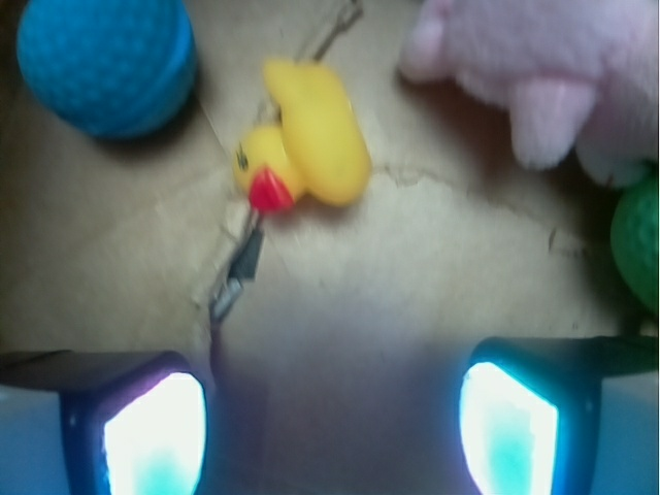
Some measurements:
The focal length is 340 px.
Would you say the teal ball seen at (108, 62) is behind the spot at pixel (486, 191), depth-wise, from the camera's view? nope
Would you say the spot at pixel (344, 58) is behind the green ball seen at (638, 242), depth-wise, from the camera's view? yep
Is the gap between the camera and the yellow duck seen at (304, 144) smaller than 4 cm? nope
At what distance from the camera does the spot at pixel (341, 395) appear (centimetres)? 8.7 cm
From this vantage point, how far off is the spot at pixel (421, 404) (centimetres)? 8.6 cm
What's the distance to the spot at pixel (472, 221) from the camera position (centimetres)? 8.8 cm
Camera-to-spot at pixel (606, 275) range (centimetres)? 8.4 cm
